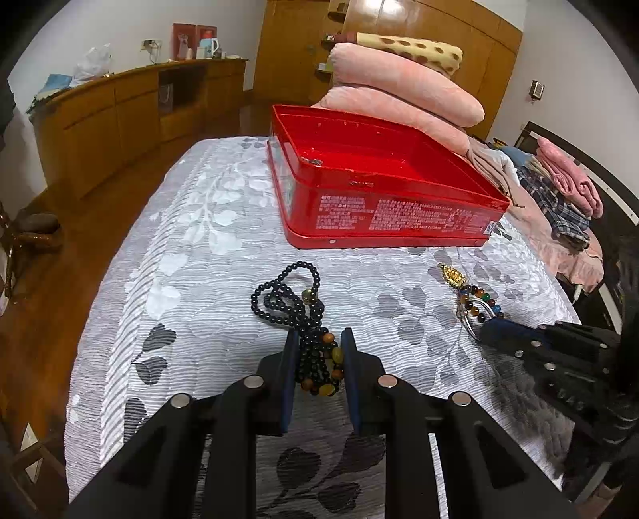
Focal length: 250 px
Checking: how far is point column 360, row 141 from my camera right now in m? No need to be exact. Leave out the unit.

0.35

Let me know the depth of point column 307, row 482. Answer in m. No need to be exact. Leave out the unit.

0.08

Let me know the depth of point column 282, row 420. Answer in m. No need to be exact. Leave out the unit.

0.06

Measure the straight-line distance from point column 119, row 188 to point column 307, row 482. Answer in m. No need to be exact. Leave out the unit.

1.52

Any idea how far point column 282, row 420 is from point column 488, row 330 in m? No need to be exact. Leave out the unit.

0.16

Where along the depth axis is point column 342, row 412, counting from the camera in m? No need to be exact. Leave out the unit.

0.11

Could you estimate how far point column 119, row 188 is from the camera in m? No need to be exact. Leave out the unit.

0.96

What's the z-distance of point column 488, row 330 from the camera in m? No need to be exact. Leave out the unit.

0.15

